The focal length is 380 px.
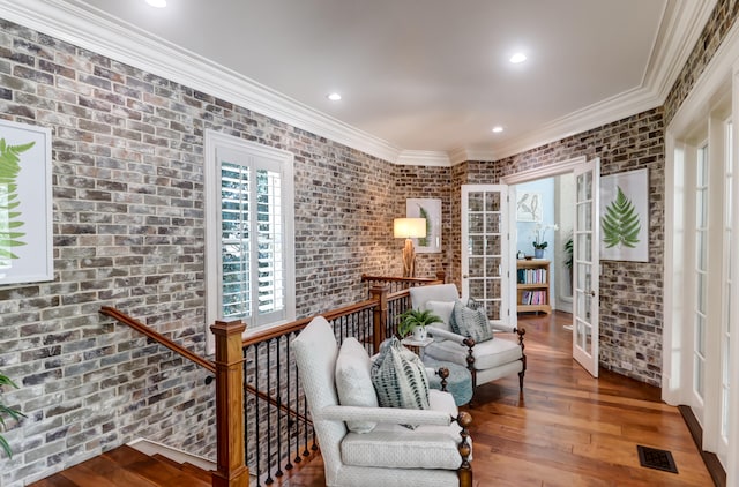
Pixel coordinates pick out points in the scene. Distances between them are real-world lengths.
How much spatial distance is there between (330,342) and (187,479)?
1.25 metres

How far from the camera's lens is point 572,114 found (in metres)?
4.47

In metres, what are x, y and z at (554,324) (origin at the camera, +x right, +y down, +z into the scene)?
(3.16, 1.39, 6.55)

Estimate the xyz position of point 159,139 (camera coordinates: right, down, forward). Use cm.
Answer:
(-160, -80, 294)

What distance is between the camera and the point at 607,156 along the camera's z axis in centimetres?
422

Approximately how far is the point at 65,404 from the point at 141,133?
1.87 m

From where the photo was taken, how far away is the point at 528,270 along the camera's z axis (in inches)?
292

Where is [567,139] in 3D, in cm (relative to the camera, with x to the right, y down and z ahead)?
(248, -131, 482)

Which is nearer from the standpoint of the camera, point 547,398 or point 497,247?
point 547,398

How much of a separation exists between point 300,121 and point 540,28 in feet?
8.38

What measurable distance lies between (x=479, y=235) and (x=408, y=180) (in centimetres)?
146

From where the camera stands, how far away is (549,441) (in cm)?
281

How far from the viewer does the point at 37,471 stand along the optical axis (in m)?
2.25

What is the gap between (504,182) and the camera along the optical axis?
19.5 feet

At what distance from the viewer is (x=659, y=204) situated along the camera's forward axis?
367cm

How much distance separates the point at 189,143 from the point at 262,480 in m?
2.95

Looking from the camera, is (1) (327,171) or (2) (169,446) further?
(1) (327,171)

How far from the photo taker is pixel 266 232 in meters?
3.91

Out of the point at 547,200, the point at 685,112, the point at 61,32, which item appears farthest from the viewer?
the point at 547,200

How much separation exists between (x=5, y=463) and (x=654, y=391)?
493cm

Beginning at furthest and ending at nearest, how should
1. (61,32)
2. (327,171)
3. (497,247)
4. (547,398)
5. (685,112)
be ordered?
(497,247) > (327,171) > (547,398) > (685,112) > (61,32)

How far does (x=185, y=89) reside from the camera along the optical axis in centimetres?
313

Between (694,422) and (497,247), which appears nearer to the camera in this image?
(694,422)
